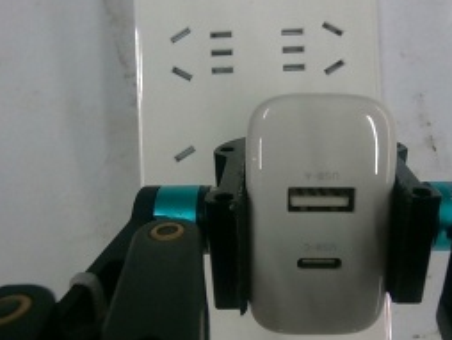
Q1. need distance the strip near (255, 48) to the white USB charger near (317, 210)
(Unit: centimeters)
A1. 6.9 centimeters

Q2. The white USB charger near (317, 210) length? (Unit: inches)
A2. 2.4 inches

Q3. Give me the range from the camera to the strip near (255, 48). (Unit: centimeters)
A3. 13.2 centimeters

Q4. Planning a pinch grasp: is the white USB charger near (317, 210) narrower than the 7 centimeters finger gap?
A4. yes

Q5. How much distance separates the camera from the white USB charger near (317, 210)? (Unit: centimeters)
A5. 9.2 centimeters

